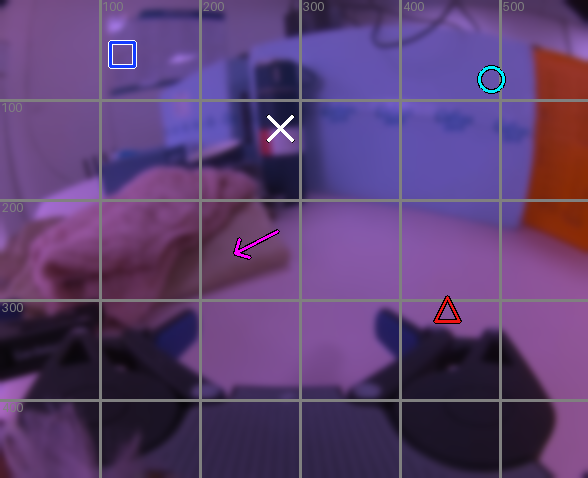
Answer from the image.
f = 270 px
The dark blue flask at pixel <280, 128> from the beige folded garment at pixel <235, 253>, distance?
about 20.9 centimeters
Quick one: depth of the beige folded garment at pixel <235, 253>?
about 25.3 centimeters
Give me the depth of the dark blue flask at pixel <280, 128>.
about 36.4 centimeters
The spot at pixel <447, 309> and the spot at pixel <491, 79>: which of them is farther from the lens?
the spot at pixel <491, 79>
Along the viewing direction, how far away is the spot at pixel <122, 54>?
about 149.6 centimeters
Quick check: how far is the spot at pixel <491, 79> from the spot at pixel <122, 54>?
about 241.4 centimeters
